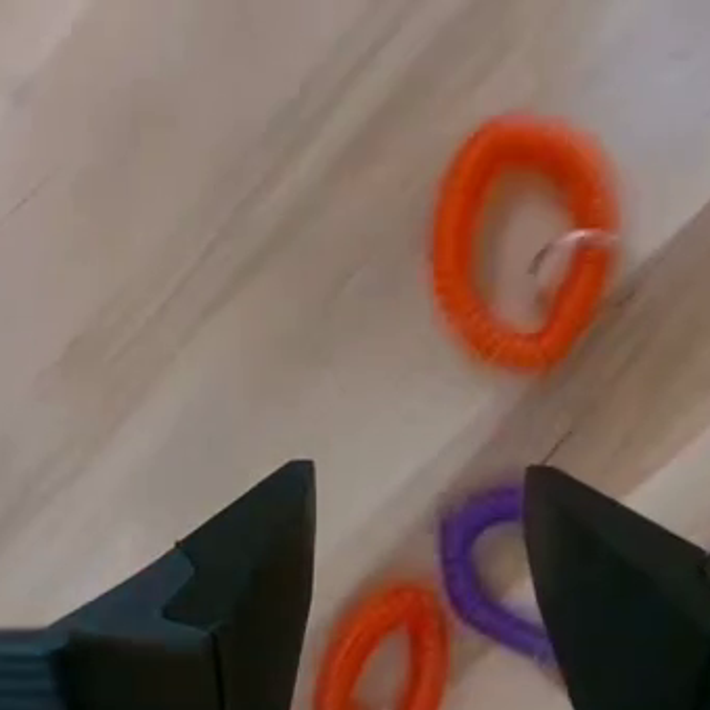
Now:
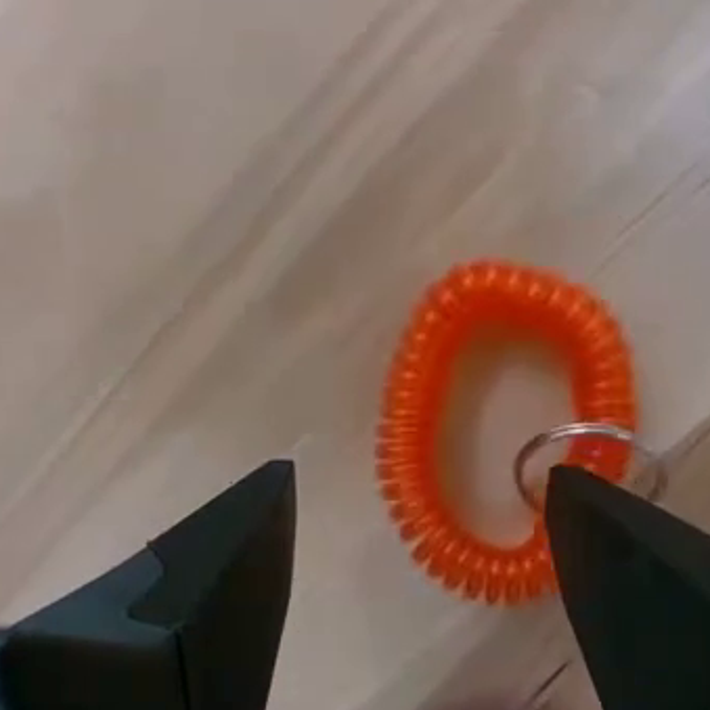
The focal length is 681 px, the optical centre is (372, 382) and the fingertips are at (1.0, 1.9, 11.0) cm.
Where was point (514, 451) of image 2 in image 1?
[530, 259]
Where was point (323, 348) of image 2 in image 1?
[382, 194]
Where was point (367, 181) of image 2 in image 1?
[412, 69]
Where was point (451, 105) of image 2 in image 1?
[474, 10]
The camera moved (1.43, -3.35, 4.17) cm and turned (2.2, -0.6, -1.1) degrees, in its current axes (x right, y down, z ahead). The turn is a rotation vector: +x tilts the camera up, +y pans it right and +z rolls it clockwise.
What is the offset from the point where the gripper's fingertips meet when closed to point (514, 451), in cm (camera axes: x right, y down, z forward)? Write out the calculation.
Same point in image 1: (530, 259)
Lens distortion: small
Without the rotation = (530, 259) rotated by (-2.2, 0.6, 1.1) degrees = (539, 289)
Disparity in y = 289 - 451 = -162 px
Pixels from centre = 289 - 382 = -93 px
Depth = (focal length × move down - pixels from centre × move ahead) / disparity = (681 × (-3.35) - (-93) × 4.17) / (-162) = (-2281.35 - (-387.81)) / (-162) = -1893.54 / (-162) = 11.7 cm
Right of the camera = (x - centre x) × depth / focal length = (514 - 372) × 11.7 / 681 = 2.4 cm
Down from the camera = (y - centre y) × depth / focal length = (451 - 382) × 11.7 / 681 = 1.2 cm
Offset = (right, down, depth) - fingertips = (2.4, 1.2, 11.7) - (1.0, 1.9, 11.0) = (1.4, -0.7, 0.7) cm
If I closed now, would that point be between the fingertips? maybe
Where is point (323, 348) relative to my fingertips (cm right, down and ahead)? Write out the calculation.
Same point in image 1: (382, 194)
Lens distortion: small
Without the rotation = (382, 194) rotated by (-2.2, 0.6, 1.1) degrees = (392, 222)
Disparity in y = 222 - 348 = -126 px
Pixels from centre = 222 - 382 = -160 px
Depth = (focal length × move down - pixels from centre × move ahead) / disparity = (681 × (-3.35) - (-160) × 4.17) / (-126) = (-2281.35 - (-667.2)) / (-126) = -1614.15 / (-126) = 12.8 cm
Right of the camera = (x - centre x) × depth / focal length = (323 - 372) × 12.8 / 681 = -0.9 cm
Down from the camera = (y - centre y) × depth / focal length = (348 - 382) × 12.8 / 681 = -0.6 cm
Offset = (right, down, depth) - fingertips = (-0.9, -0.6, 12.8) - (1.0, 1.9, 11.0) = (-1.9, -2.5, 1.8) cm
If I closed now, would that point be between the fingertips? no
